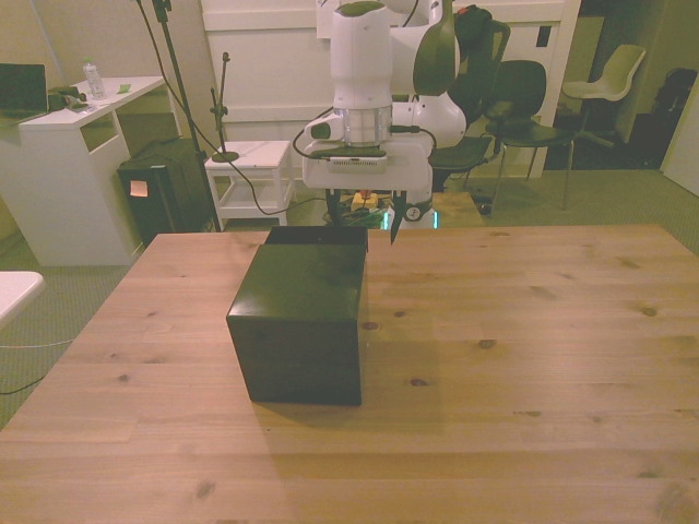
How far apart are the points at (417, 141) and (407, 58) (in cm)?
11.9
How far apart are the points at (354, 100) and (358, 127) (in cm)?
3.5
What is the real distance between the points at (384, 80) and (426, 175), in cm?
14.6
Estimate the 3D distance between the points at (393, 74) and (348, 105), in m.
0.10
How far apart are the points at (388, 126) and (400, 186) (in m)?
0.09
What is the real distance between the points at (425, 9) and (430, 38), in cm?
16.5
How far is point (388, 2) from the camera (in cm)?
76.6
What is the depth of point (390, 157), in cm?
63.5
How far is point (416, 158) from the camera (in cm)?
62.4
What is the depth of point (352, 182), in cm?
66.4
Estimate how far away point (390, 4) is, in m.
0.77
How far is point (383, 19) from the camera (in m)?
0.55
